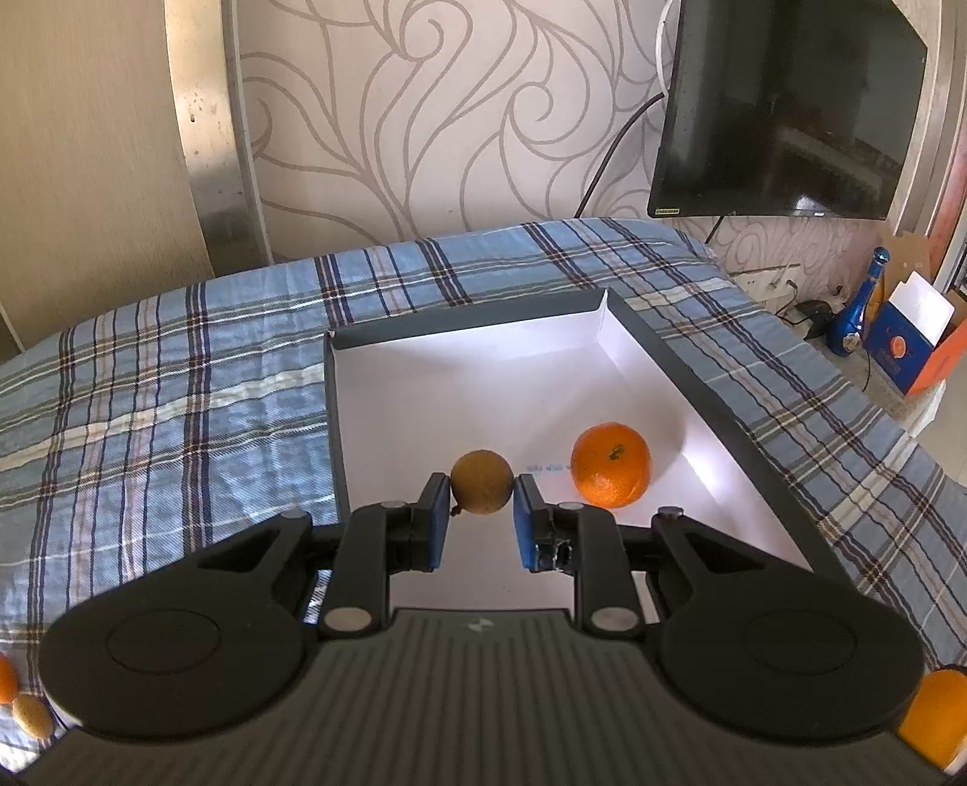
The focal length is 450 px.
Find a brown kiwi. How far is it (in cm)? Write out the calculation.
Position in the image: (482, 491)
Edge pixels: (482, 449), (482, 514)
Size in pixels = 514 - 449 = 65 px
Actual size ~ 2.2 cm
Distance = focal length * actual size / size in pixels = 450 * 2.2 / 65 = 15.2 cm
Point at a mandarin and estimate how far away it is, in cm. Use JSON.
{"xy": [611, 464], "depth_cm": 18.1}
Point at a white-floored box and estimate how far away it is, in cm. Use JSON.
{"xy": [605, 315], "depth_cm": 27.2}
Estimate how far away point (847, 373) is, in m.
0.857
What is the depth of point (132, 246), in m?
0.322
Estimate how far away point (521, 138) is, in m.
0.468
